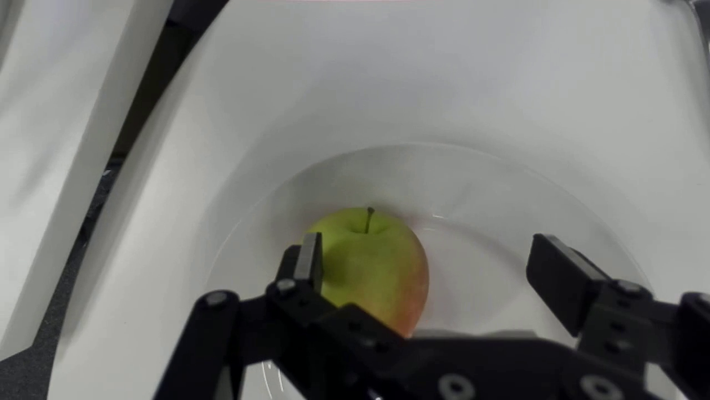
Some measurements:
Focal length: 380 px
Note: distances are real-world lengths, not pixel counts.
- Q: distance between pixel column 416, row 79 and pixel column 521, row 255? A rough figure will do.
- ~112 millimetres
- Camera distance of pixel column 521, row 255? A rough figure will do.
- Somewhere near 201 millimetres.
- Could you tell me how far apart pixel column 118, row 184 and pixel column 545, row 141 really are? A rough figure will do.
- About 274 millimetres apart.
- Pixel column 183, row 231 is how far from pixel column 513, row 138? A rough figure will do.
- About 215 millimetres apart.
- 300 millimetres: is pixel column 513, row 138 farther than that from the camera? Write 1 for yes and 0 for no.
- 0
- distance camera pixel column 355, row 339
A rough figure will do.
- Approximately 85 millimetres.
